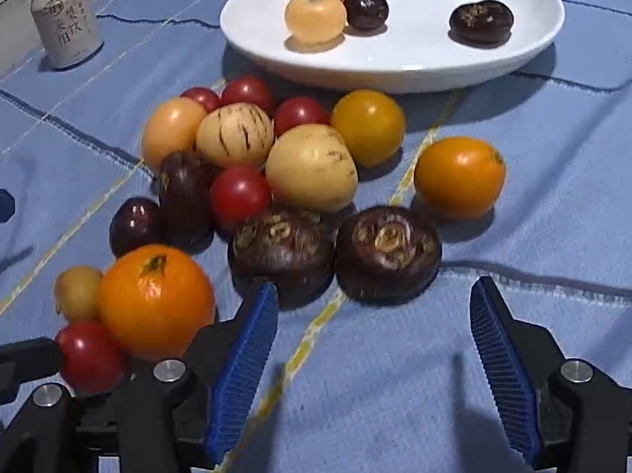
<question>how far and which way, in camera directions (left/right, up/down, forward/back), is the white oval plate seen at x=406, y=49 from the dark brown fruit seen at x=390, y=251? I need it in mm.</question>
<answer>Right 16 millimetres, then up 116 millimetres, then forward 134 millimetres.</answer>
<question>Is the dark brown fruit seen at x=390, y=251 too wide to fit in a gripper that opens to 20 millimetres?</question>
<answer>Yes.</answer>
